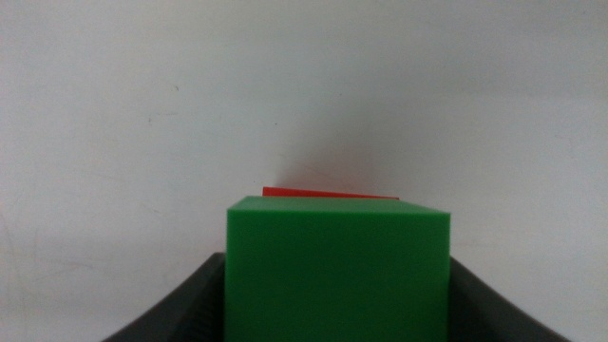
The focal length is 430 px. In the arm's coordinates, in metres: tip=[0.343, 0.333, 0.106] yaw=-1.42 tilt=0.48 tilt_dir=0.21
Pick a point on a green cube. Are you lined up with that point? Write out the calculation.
Green cube: pixel (337, 269)
Going straight down, the gripper lands at: (328, 284)
Offset right in the picture ≈ 0.003 m
Offset up in the picture ≈ 0.005 m
Picture right, in the arm's axes = (cos(yaw), sin(yaw)) = (cos(-1.42), sin(-1.42)) = (0.150, -0.989)
Picture up, in the arm's axes = (-sin(yaw), cos(yaw)) = (0.989, 0.150)
Move = offset right · picture right + offset up · picture up = 0.003 · (0.150, -0.989) + 0.005 · (0.989, 0.150) = (0.005, -0.002) m
Goal = tip + move = (0.343, 0.333) + (0.005, -0.002) = (0.348, 0.331) m
Distance to move = √(0.005² + (-0.002)²) = 0.005 m
Lined up (within 0.02 m)? 0.005 < 0.02, so yes
